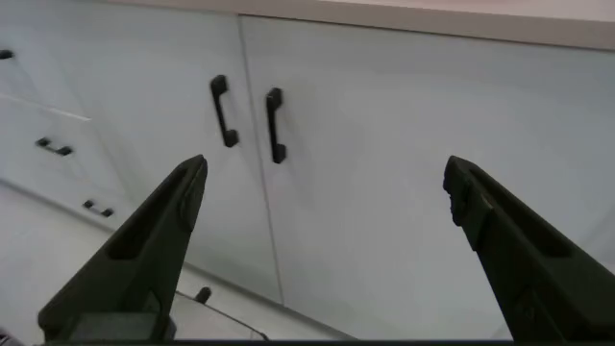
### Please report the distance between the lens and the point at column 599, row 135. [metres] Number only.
0.252

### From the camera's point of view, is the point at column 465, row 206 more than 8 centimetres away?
yes

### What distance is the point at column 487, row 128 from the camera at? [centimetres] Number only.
28.9

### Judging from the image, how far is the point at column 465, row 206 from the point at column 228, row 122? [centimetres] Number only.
39.0

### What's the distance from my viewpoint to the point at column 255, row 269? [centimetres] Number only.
74.1

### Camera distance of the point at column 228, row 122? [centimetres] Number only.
45.0

